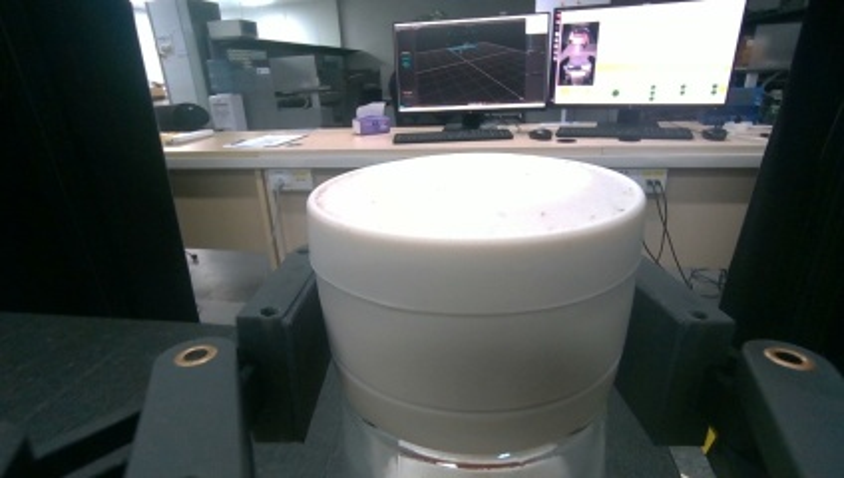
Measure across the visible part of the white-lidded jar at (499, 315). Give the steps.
Actual span ~ 4.8 cm
Edges: (325, 315), (630, 315)
Span in pixels = 630 - 325 = 305 px
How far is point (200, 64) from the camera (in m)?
4.682
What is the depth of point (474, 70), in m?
1.704
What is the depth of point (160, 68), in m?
4.566
